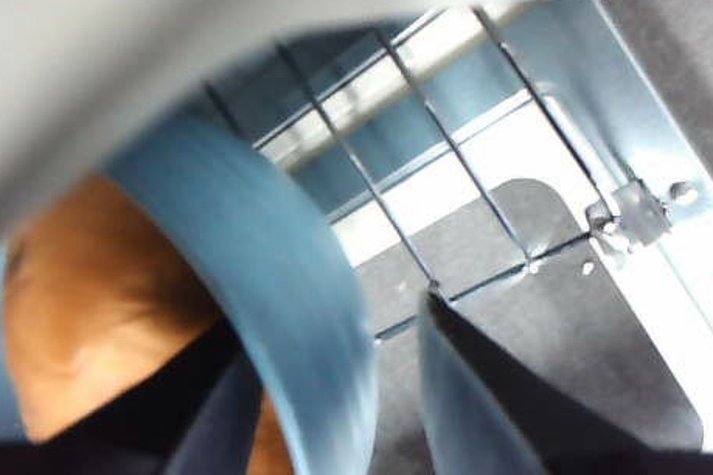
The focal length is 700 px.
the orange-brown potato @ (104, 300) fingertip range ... 4.4 cm.
